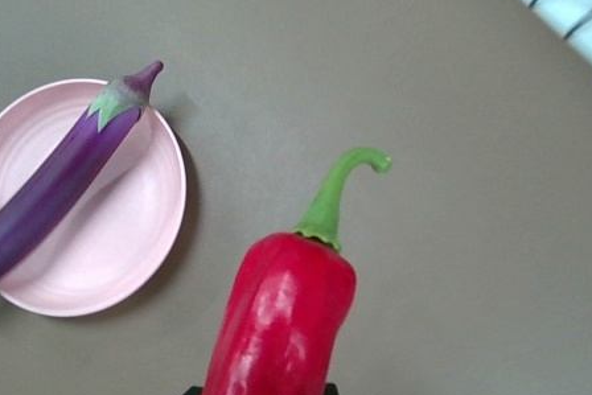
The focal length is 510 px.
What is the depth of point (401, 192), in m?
0.411
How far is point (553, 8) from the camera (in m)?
0.431
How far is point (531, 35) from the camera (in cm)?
41.4
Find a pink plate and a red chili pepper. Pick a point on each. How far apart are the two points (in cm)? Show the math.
Pink plate: pixel (116, 264), depth ~ 42.3 cm
Red chili pepper: pixel (271, 378), depth ~ 12.3 cm
Gap in the image plane ~ 14.0 cm
Depth gap = 42.3 - 12.3 = 30.0 cm
Straight-line distance = sqrt(gap in the image plane**2 + depth gap**2) = sqrt(14.0**2 + 30.0**2) = 33.1 cm
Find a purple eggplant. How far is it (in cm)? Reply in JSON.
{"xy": [37, 210], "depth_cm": 38.6}
